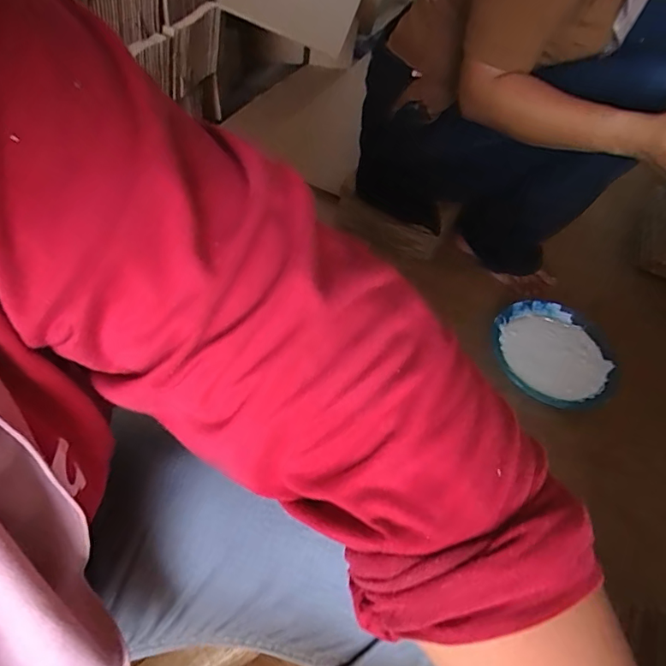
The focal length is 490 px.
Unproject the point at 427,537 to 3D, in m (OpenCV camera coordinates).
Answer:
(0.034, 0.074, 0.178)

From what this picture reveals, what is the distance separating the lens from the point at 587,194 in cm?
73.6

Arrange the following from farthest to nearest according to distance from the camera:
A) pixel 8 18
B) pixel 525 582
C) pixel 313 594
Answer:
pixel 313 594, pixel 525 582, pixel 8 18

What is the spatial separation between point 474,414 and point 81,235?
5.86 inches

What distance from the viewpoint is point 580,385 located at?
31.50 inches

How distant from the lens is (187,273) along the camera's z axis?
15.9 cm

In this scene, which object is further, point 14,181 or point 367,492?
point 367,492

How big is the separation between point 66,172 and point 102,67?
1.52 inches

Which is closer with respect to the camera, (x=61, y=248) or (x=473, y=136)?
(x=61, y=248)

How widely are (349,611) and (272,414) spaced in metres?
0.125

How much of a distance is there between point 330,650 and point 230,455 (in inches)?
5.14

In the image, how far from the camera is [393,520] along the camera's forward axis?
183 millimetres

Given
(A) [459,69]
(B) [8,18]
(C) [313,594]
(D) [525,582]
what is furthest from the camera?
(A) [459,69]

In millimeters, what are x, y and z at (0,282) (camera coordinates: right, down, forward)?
(-105, -16, 155)

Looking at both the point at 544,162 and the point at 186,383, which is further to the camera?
the point at 544,162

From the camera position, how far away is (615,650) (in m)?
0.178

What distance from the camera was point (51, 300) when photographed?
161 mm

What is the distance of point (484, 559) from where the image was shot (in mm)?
170

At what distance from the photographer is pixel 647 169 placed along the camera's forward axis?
812mm

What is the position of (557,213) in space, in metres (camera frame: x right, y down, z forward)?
(0.366, -0.194, 0.802)

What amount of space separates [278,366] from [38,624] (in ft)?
0.476

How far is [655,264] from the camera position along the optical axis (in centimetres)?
94.9

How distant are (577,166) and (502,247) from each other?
27.3 centimetres
